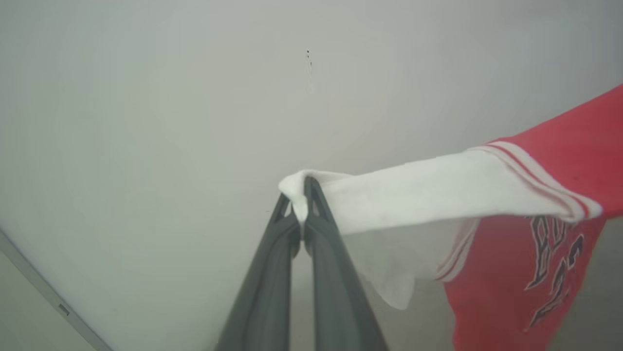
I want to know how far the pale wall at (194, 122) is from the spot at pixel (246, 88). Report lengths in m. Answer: It's about 0.112 meters.
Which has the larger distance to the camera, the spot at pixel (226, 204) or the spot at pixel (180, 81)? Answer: I think the spot at pixel (226, 204).
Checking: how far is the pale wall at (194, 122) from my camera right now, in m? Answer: Roughly 0.434 meters.
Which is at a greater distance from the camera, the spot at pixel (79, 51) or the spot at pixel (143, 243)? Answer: The spot at pixel (143, 243) is the more distant one.
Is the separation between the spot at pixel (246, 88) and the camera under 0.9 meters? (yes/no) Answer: Yes
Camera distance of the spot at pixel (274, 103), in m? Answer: It's about 0.447 meters away.
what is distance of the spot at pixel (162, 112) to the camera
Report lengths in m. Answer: Somewhere near 0.419 meters.
